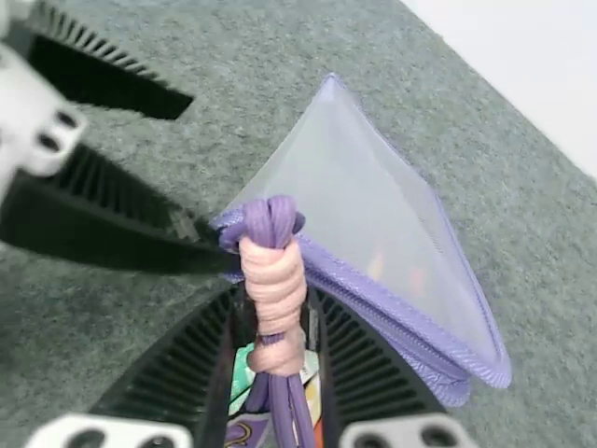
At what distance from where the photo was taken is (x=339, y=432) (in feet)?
0.258

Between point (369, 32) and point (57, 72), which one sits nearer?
point (57, 72)

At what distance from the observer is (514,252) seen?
1.124 ft

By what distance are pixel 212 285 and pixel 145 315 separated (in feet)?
0.131

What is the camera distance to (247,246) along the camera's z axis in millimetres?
124

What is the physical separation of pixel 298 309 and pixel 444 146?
297mm

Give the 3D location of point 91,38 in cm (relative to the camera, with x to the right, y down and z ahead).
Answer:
(-7.6, -6.5, 14.8)

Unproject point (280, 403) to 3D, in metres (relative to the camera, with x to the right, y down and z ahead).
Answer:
(-0.008, 0.052, 0.122)

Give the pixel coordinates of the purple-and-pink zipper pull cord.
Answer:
[271,246]

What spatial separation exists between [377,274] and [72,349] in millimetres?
183

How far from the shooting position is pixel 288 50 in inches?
14.69

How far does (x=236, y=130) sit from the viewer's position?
1.018 ft

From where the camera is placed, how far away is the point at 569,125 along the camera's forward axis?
42.4 centimetres

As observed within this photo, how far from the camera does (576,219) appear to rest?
0.388m

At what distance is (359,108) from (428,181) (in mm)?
87

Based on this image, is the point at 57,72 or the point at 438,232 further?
the point at 438,232

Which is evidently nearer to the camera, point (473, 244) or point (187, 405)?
point (187, 405)

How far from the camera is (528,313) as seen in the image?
317 millimetres
